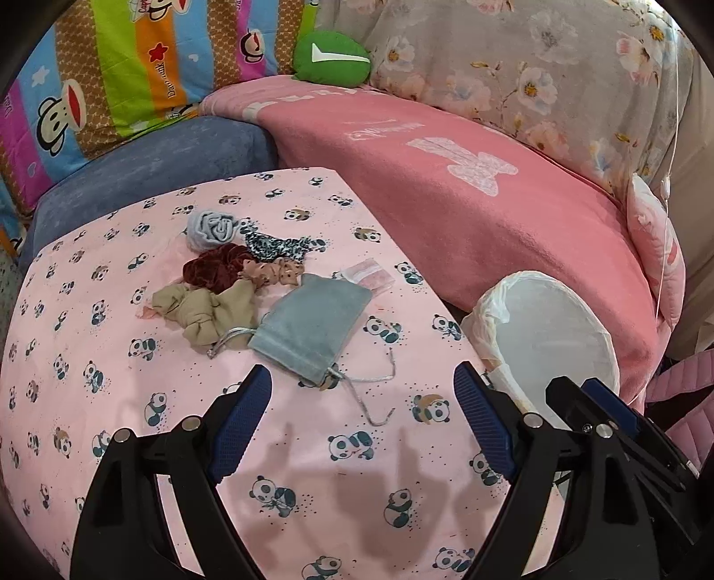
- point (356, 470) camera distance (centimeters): 17.7
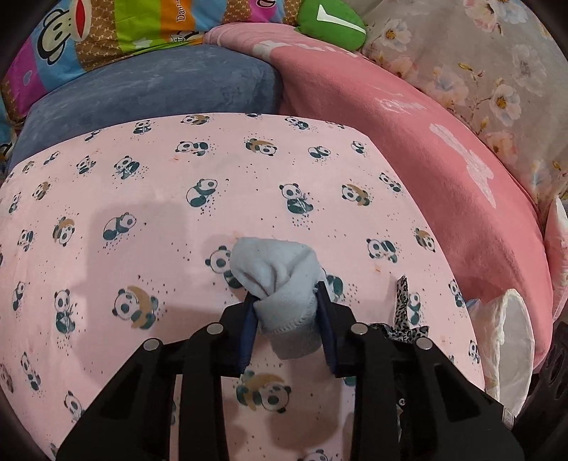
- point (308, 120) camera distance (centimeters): 29.5
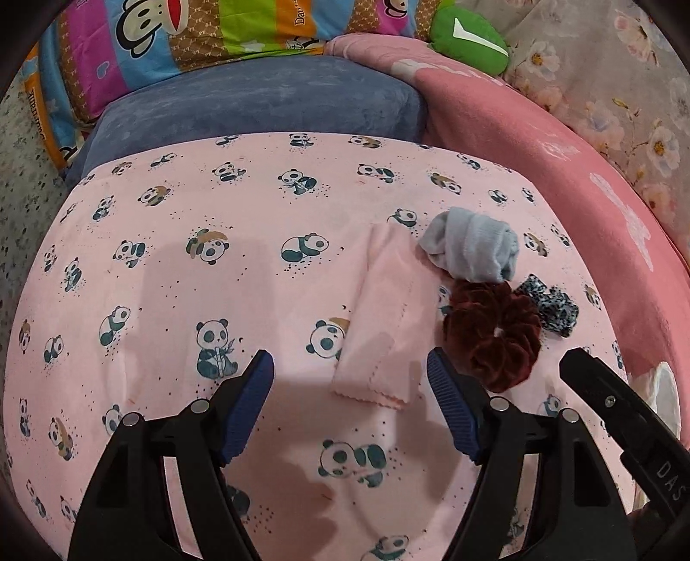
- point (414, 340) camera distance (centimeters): 15.3
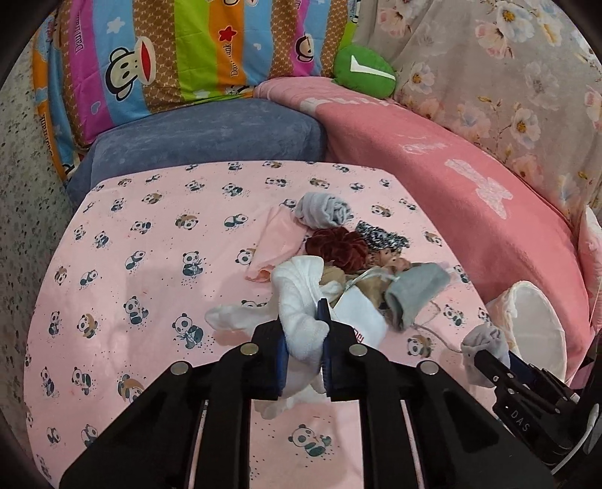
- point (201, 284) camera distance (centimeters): 23.0
